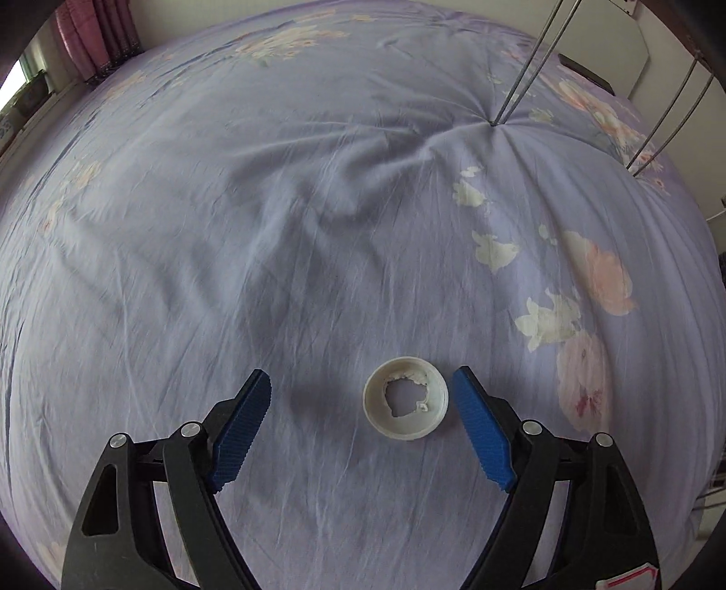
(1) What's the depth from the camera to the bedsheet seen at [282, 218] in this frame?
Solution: 15.8 centimeters, roughly.
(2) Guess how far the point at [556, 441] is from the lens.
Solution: About 6.2 centimeters from the camera.
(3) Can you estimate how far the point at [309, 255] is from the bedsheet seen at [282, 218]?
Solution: ~3.3 centimeters
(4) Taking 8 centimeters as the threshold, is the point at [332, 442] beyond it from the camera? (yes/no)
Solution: Yes.
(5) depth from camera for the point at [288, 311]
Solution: About 13.7 centimeters from the camera.
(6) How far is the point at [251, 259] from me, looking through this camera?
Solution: Around 14.7 centimeters.
